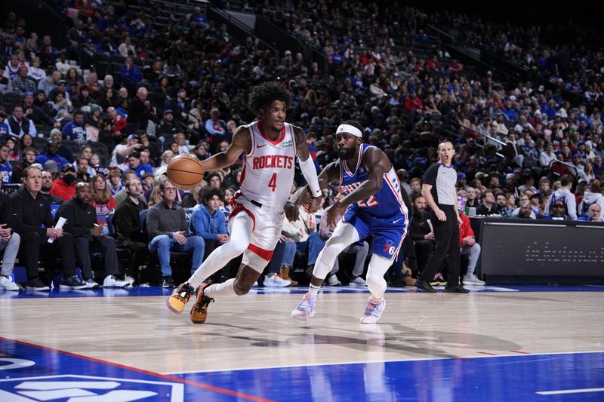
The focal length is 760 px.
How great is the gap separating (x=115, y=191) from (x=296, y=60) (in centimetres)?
1215

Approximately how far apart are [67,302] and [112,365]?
12.7 feet

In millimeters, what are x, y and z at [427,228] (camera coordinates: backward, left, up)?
(-12281, -2033, -452)

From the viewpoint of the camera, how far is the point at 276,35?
23.7 metres

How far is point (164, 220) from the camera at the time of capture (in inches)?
403

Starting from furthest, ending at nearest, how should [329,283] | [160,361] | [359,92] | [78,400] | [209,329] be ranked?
[359,92] > [329,283] > [209,329] > [160,361] > [78,400]

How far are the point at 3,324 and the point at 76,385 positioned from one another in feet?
8.33

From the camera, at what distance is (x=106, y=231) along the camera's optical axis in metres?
10.1

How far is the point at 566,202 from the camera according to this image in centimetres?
1414

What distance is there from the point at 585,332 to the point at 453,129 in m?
14.6

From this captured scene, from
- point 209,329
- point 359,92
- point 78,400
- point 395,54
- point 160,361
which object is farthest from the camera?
point 395,54

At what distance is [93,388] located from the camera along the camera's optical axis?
362 cm

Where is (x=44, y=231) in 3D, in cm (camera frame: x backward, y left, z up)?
(-923, 314, -37)

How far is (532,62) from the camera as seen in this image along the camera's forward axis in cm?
2900

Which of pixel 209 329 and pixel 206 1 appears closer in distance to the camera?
pixel 209 329

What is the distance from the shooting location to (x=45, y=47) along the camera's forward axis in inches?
635

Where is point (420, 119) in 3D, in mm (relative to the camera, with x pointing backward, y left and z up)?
(-19922, -3119, 2139)

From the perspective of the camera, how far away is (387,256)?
6.83 m

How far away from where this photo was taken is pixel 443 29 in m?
30.0

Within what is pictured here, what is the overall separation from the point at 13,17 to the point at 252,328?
42.6ft

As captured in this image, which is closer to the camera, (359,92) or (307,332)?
(307,332)

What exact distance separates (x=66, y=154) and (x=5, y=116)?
1657 mm

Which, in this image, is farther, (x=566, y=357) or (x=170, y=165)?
(x=170, y=165)
